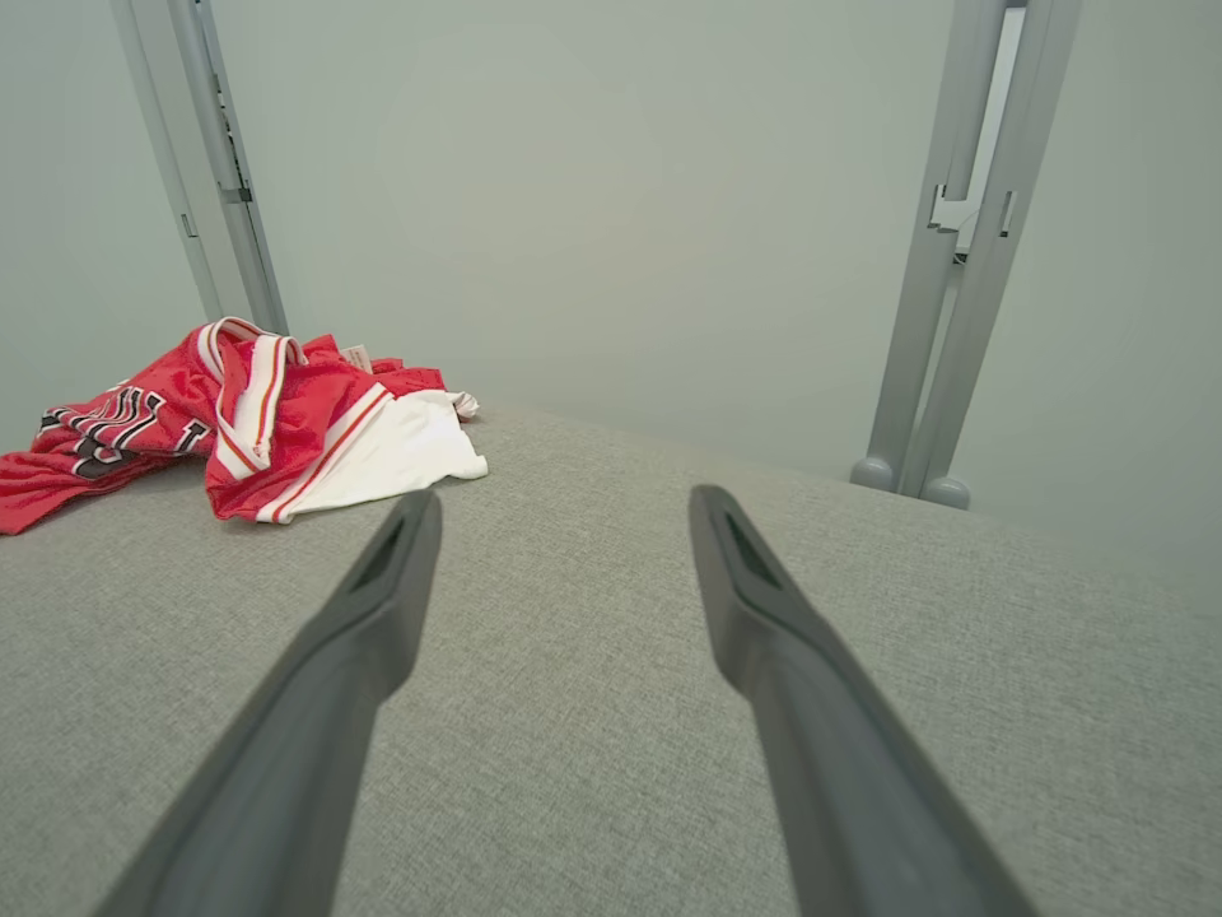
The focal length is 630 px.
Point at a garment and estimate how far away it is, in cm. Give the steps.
Position in the image: (320, 434)
Opposite edges: (39, 431), (472, 409)
Span in the image = √((472 - 39)² + (431 - 409)²) = 434 px
True span ≈ 28.7 cm
Depth = focal length · true span / span in the image = 630 · 28.7 / 434 = 41.7 cm
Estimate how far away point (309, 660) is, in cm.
7.3
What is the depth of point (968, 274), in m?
0.531
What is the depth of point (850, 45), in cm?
51.3
